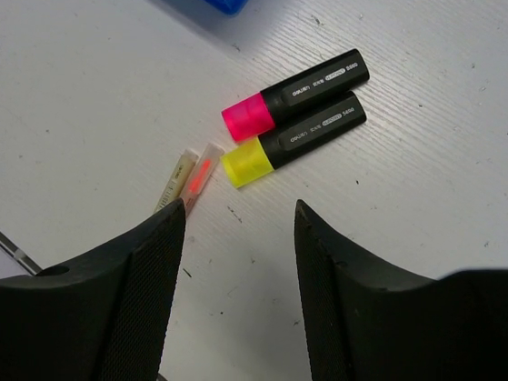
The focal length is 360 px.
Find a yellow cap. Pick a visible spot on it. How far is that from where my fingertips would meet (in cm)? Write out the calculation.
Where the fingertips would meet: pixel (238, 207), depth ≈ 14.9 cm
Yellow cap: pixel (246, 163), depth ≈ 25.0 cm
Ahead = object depth - fingertip depth = 25.0 - 14.9 = 10.1 cm
Right of the fingertips ≈ 0.1 cm
Down from the fingertips ≈ -2.0 cm
Distance = √(ahead² + right² + down²) = √(10.1² + 0.1² + (-2.0)²) = 10.3 cm
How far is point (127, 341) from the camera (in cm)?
8.2
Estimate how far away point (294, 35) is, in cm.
25.9
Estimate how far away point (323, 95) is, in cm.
24.2
